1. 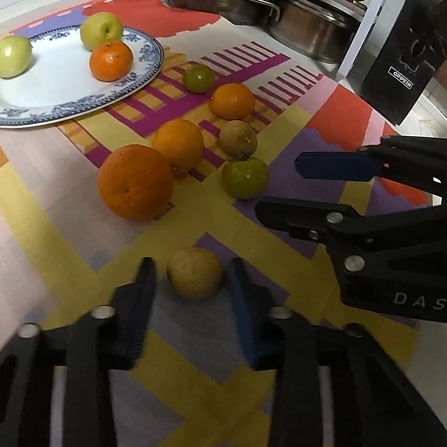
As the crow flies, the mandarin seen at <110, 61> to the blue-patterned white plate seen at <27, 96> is 8.8 centimeters.
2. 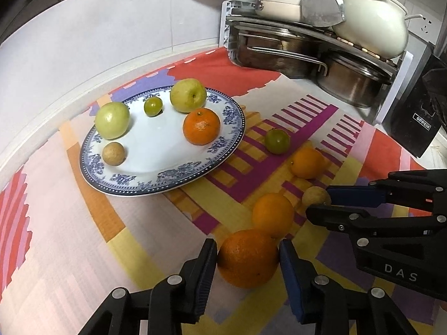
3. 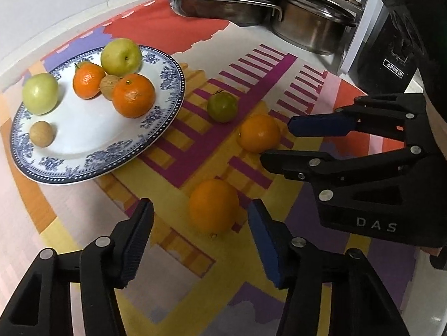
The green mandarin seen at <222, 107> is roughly 2.9 centimeters across.
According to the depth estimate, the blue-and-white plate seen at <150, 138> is 16.4 centimeters from the camera.
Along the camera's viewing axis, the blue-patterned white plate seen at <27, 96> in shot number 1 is 19.3 centimeters out.
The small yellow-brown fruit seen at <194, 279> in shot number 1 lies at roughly 11.1 centimeters from the camera.
